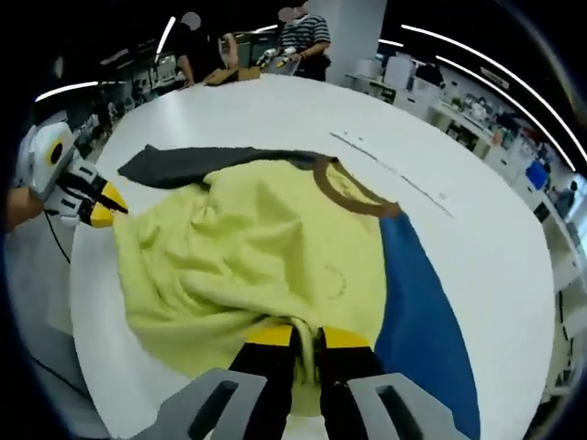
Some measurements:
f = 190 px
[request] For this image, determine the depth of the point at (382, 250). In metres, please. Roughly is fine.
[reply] 0.19
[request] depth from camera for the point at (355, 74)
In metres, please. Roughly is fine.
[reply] 1.72
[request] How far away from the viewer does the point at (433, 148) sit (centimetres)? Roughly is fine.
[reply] 43
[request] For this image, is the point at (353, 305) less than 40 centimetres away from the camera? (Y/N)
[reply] Y
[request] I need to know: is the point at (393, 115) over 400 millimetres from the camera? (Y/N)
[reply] Y
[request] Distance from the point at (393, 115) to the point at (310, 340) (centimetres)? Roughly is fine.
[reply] 76
